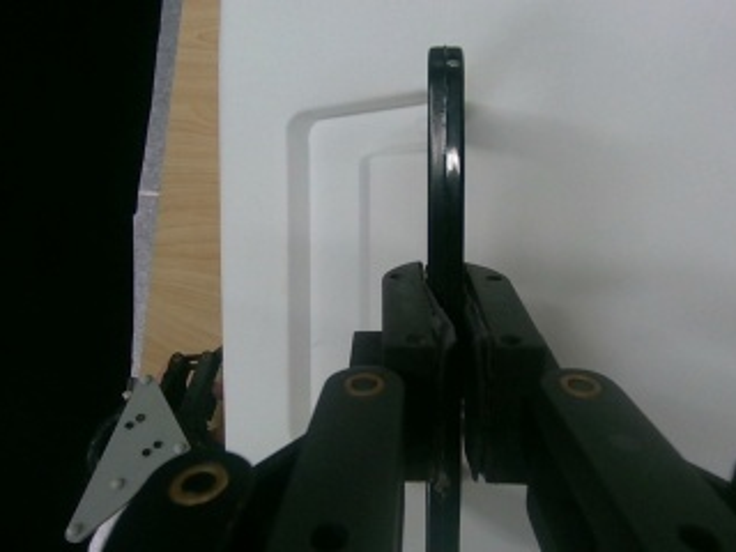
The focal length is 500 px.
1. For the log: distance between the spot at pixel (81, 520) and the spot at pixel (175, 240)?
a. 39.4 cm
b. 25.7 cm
b
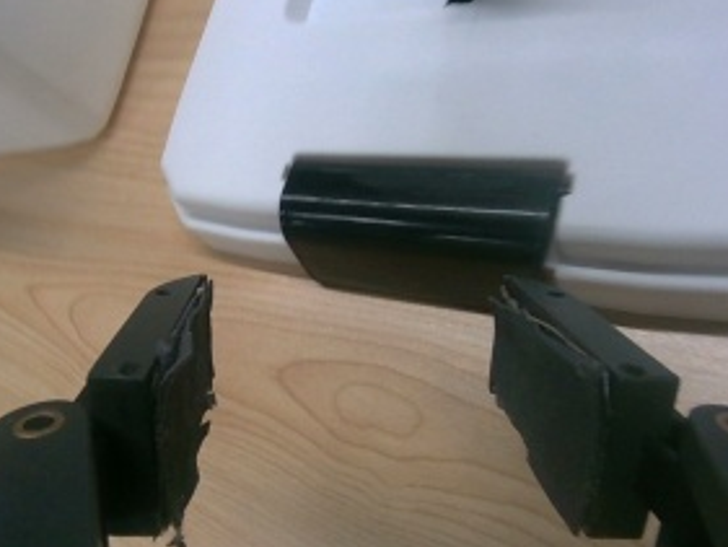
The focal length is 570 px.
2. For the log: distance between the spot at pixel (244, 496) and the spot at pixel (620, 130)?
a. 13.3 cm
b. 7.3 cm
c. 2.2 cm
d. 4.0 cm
a
